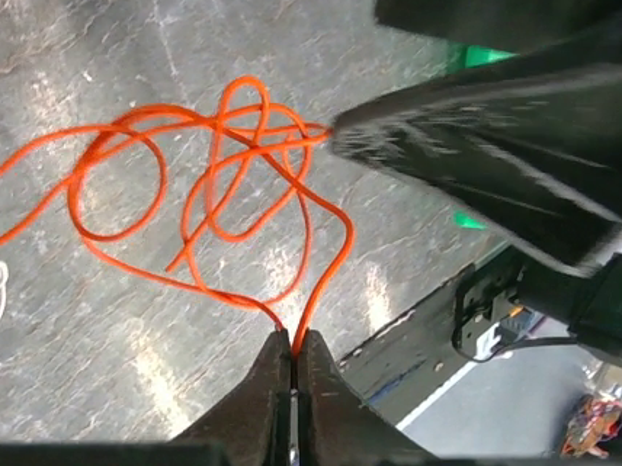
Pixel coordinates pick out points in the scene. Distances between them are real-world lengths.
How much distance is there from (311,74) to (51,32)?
12.9cm

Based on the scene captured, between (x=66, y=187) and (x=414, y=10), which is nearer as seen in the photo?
(x=414, y=10)

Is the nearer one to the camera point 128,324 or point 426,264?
point 128,324

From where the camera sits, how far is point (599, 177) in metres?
0.143

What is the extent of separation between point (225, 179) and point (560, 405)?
0.713 metres

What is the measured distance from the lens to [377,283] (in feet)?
1.309

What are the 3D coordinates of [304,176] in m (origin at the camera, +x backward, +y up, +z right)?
(-0.316, 0.031, -0.004)

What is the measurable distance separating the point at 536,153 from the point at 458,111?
2.3 cm

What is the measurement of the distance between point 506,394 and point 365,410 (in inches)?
24.14

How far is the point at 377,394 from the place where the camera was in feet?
1.479

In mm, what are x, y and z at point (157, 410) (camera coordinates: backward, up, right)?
(-303, -96, -83)

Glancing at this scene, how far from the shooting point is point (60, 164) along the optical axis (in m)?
0.224

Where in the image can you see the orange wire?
(209, 195)

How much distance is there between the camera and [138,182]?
25.0 cm

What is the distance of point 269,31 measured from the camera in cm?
26.9

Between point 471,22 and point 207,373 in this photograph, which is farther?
point 207,373

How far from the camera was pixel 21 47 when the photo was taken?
7.93 inches

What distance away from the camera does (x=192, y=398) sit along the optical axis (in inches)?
12.50
